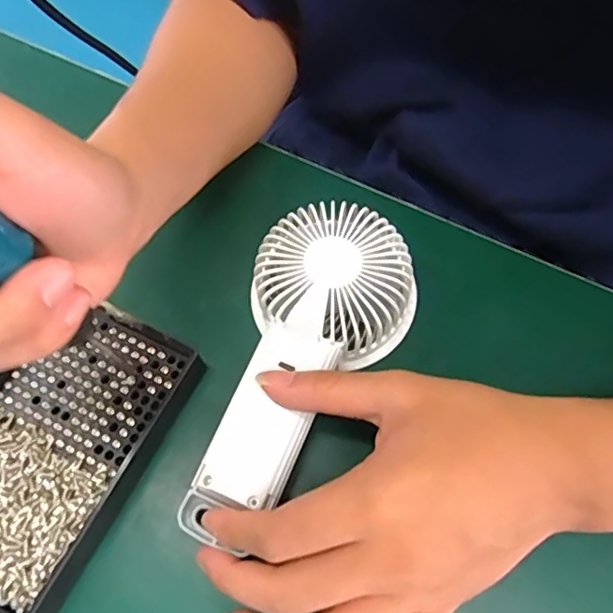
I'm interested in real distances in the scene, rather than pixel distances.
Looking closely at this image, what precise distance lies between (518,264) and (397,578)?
195 mm

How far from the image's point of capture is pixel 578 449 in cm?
21.3

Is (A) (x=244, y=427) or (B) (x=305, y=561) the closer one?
(B) (x=305, y=561)

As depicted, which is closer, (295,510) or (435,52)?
(295,510)

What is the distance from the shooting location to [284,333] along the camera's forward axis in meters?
0.268

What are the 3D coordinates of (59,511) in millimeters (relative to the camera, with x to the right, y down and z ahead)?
(-109, 90, 242)

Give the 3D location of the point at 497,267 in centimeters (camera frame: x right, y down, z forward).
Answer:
(11.2, -2.3, 32.4)

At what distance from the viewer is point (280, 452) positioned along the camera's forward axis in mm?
250

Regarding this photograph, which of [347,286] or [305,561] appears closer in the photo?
[305,561]

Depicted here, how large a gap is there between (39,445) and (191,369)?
0.258ft

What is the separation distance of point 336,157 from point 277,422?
228 mm

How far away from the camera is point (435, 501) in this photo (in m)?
0.199

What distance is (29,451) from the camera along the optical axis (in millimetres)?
257

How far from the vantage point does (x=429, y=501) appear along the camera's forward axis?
0.650 ft

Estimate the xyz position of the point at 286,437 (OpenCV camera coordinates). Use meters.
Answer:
(-0.009, 0.060, 0.252)

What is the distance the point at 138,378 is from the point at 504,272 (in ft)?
0.700

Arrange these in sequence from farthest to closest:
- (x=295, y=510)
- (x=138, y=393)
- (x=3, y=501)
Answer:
1. (x=138, y=393)
2. (x=3, y=501)
3. (x=295, y=510)

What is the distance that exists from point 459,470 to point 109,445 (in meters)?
0.164

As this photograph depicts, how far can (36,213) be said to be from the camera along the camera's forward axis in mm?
181

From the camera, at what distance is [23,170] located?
17.0cm

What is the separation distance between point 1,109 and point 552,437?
0.726ft

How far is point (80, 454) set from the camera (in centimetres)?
26.2

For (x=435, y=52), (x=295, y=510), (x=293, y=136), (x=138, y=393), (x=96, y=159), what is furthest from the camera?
(x=293, y=136)
